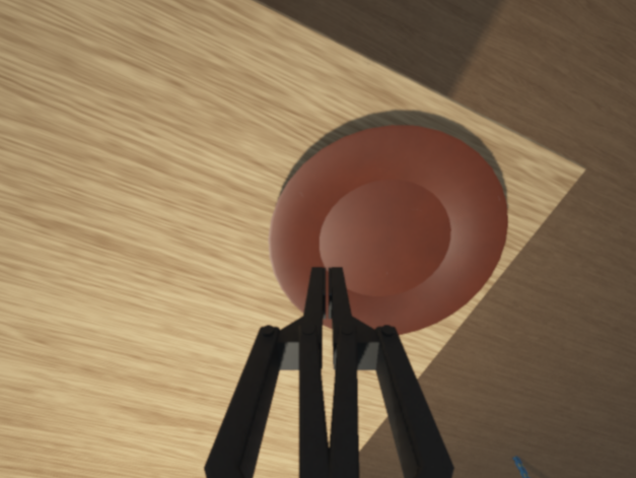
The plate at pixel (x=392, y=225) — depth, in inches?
12.7in

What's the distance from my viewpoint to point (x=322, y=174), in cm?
28.6cm

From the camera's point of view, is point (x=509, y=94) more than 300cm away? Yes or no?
no

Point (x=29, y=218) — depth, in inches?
12.7in

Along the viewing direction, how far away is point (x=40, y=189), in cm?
30.8cm

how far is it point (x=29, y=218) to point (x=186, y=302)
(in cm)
18.5cm

